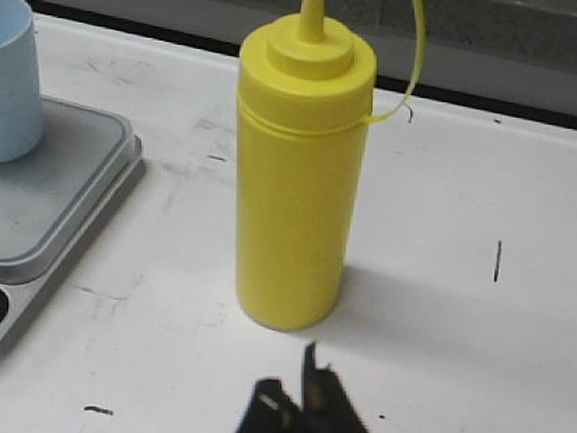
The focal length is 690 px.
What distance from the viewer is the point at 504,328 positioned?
0.414 metres

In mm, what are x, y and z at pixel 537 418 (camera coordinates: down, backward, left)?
(109, -371, -134)

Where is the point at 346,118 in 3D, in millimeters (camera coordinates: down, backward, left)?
(-42, -299, -25)

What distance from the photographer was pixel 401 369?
388mm

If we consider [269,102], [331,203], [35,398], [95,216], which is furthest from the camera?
[95,216]

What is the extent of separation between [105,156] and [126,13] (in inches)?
8.77

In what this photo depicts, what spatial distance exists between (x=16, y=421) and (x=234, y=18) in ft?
1.211

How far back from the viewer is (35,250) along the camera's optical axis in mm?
383

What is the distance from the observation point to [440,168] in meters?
0.516

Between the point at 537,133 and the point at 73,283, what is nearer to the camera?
the point at 73,283

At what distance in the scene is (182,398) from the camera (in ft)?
1.197

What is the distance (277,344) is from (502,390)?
127 mm

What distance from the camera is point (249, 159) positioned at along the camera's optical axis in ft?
1.055

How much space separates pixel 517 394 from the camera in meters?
0.381

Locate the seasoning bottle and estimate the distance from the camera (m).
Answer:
(303,171), 0.312 m

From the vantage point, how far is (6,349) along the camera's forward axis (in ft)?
1.238

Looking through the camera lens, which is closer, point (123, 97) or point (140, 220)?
point (140, 220)

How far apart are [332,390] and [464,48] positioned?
1.603 ft
